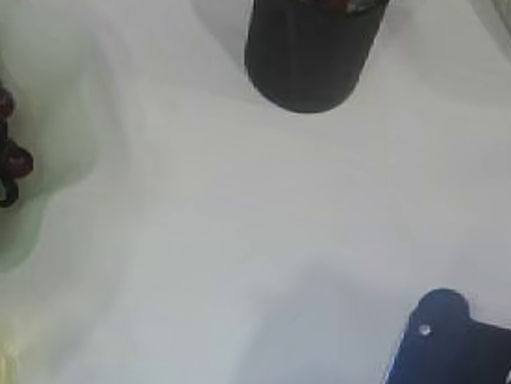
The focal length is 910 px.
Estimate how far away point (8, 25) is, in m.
0.548
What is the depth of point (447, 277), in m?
0.586
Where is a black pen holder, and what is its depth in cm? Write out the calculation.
Location: (306, 49)
Opposite edges: (254, 4), (378, 24)
Size in the image = √((378 - 254)² + (24 - 4)²) = 126 px
True size ≈ 7.6 cm
Distance = focal length × true size / size in the image = 910 × 7.6 / 126 = 54.9 cm
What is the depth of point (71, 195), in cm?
55.8
